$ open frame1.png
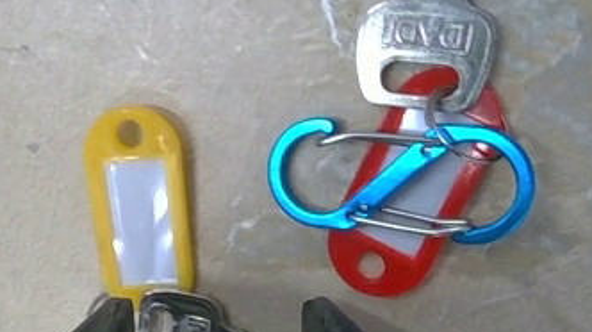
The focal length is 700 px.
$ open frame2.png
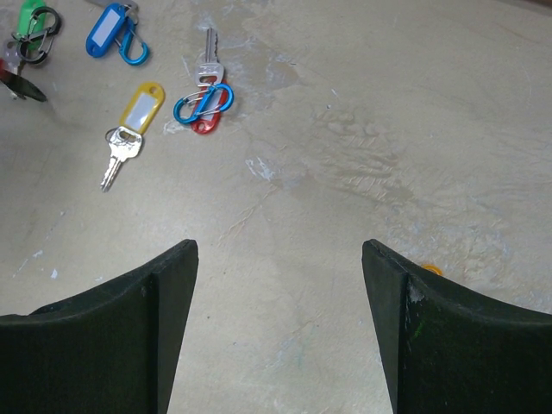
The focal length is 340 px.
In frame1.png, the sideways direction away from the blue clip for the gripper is left.
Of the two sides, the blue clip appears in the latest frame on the left.
